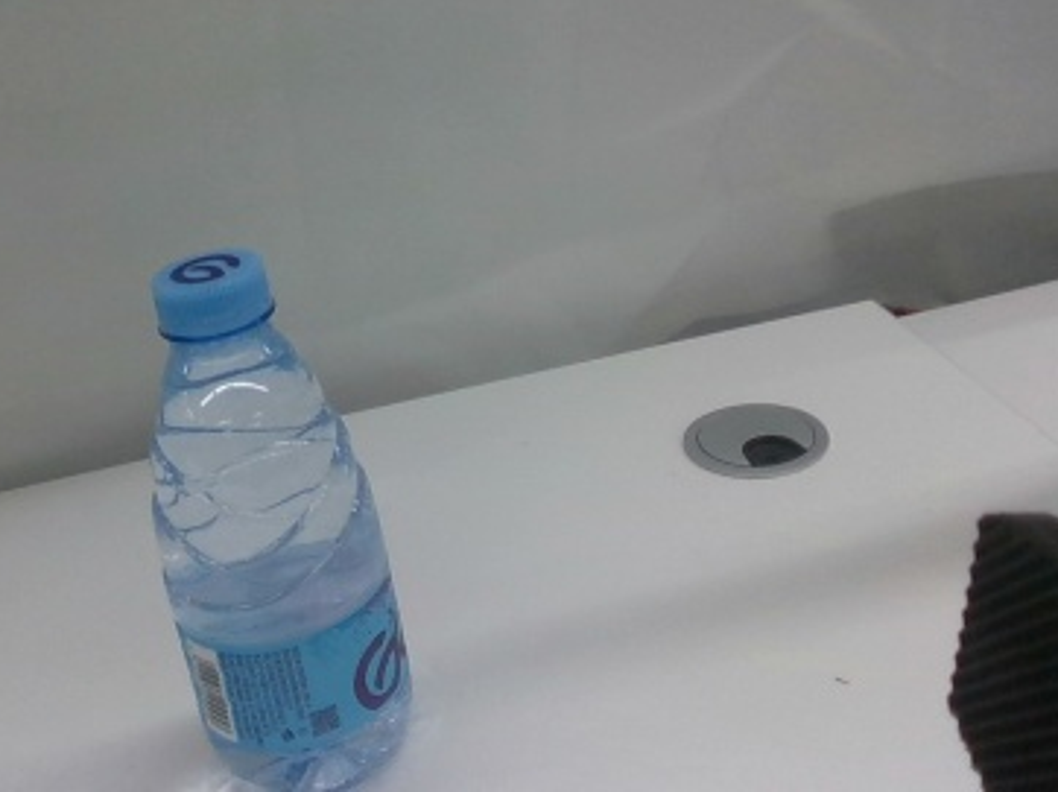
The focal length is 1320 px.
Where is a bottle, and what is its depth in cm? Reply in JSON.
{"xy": [267, 524], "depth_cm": 37.2}
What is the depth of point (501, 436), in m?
0.602
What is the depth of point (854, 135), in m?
0.683
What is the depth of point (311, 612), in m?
0.379
